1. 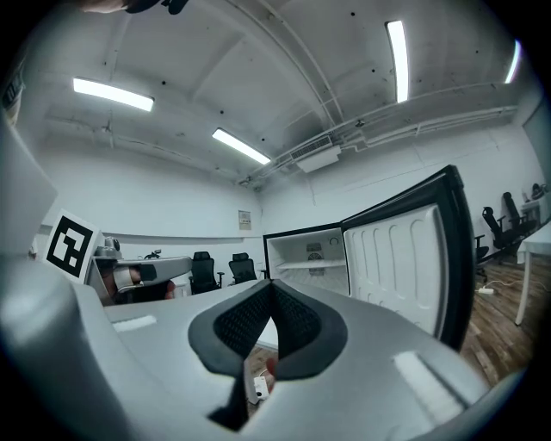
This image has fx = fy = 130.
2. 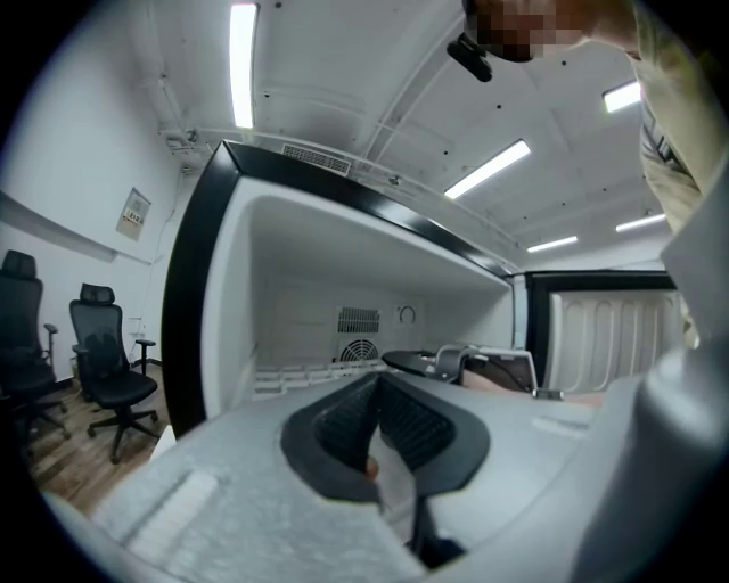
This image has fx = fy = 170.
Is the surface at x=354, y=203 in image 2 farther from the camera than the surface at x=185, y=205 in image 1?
no
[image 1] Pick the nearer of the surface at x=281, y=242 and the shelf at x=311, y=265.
the shelf at x=311, y=265
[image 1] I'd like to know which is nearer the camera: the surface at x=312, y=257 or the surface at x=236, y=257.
the surface at x=312, y=257
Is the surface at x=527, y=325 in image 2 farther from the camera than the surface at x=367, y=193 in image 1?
no
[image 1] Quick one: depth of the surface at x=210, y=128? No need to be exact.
2.0 m
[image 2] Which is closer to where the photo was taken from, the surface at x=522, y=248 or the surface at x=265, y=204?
the surface at x=265, y=204
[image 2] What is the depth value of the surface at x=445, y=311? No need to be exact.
0.4 m
